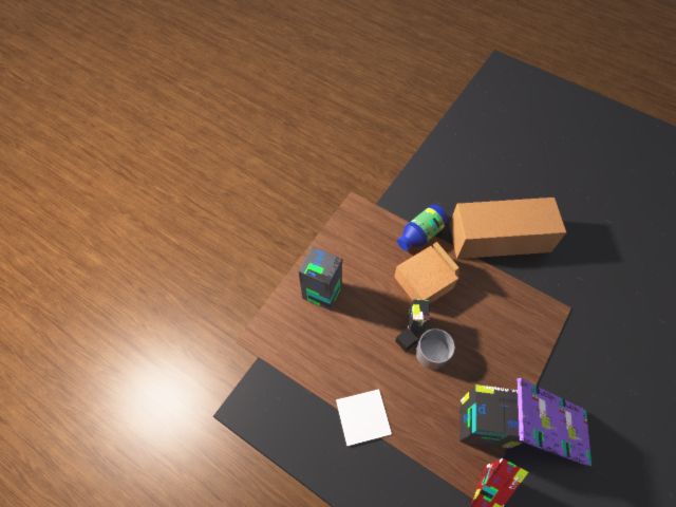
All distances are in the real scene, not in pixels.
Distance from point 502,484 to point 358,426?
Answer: Approximately 0.248 m.
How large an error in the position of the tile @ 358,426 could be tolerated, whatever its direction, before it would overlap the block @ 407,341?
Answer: Approximately 0.087 m.
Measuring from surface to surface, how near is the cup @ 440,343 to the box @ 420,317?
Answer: Approximately 0.010 m.
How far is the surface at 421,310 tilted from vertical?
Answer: Approximately 90 deg.
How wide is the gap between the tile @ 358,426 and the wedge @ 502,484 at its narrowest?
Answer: Approximately 0.163 m.
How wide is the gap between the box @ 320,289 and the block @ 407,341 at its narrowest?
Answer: Approximately 0.139 m.
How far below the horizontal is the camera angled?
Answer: Approximately 62 deg.
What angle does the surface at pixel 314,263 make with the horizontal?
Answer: Approximately 0 deg.
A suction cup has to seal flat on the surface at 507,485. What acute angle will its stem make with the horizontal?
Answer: Approximately 34 deg.
